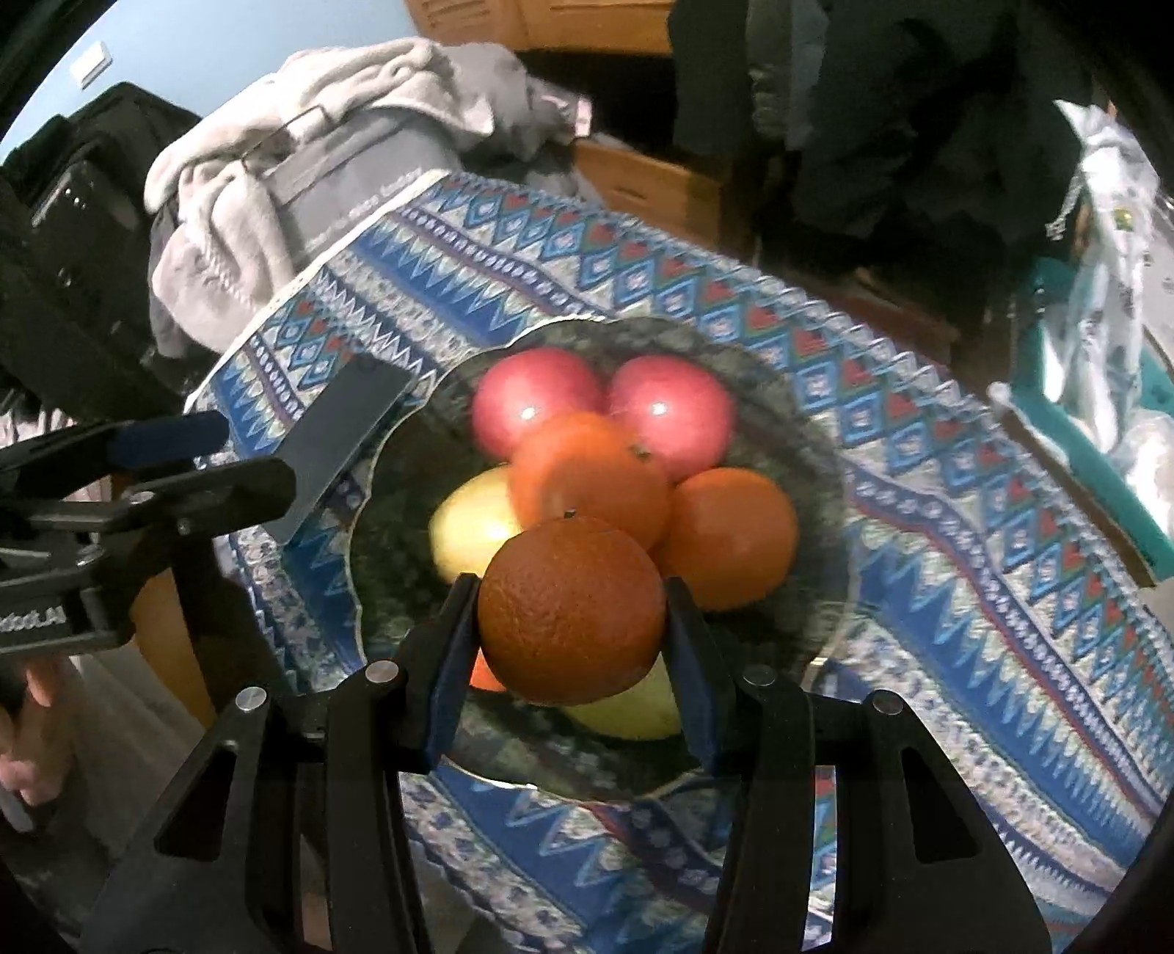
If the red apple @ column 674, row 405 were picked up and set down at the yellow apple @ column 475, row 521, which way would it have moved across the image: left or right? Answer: left
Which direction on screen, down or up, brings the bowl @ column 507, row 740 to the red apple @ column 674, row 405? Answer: up
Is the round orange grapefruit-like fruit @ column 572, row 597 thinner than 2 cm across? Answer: No
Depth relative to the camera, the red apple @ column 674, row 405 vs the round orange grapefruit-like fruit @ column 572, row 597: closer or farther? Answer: farther
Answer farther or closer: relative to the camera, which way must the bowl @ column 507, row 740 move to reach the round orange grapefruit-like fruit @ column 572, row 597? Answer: closer
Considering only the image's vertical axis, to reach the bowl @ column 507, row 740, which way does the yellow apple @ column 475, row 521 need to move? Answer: down
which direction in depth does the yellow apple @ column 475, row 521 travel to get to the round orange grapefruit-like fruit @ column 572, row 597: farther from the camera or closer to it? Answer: closer
